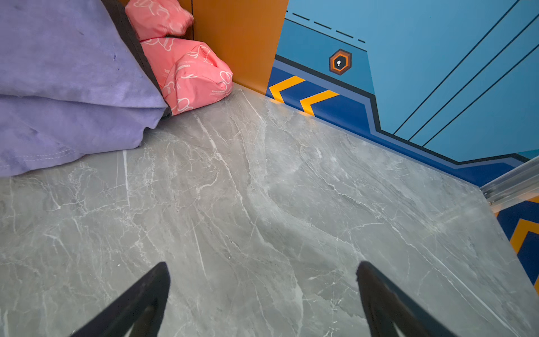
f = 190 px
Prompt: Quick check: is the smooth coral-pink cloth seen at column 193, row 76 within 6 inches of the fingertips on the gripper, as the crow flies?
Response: no

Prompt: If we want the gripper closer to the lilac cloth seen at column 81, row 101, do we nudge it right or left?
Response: left

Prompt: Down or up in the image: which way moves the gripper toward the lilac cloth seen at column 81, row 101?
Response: up

